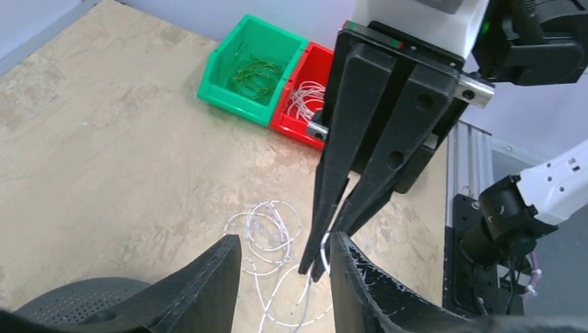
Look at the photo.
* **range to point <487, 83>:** 7.0 inches
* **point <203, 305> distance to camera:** 3.5 inches
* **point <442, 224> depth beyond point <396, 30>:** 16.8 inches
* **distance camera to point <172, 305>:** 3.1 inches
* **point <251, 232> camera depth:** 20.4 inches
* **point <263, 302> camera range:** 18.3 inches
